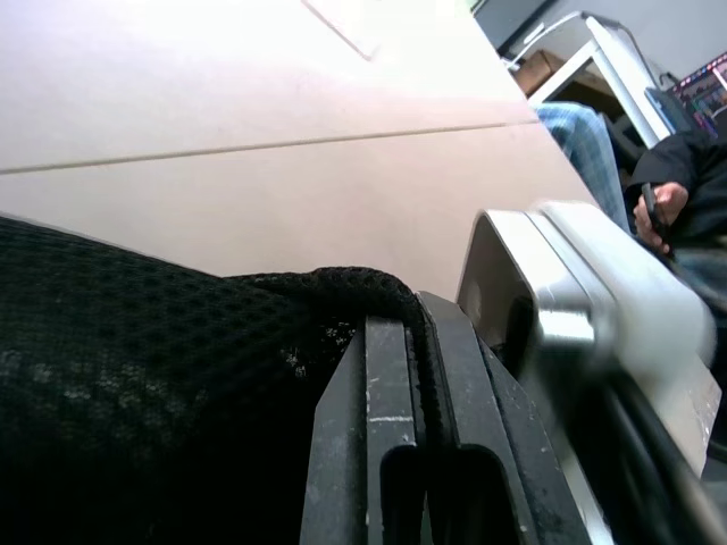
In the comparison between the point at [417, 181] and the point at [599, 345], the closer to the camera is the point at [599, 345].
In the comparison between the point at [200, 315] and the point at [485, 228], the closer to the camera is the point at [200, 315].
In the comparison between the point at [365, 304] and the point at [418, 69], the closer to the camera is the point at [365, 304].
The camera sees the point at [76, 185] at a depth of 21.1 centimetres.
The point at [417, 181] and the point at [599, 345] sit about 29.3 centimetres from each other.
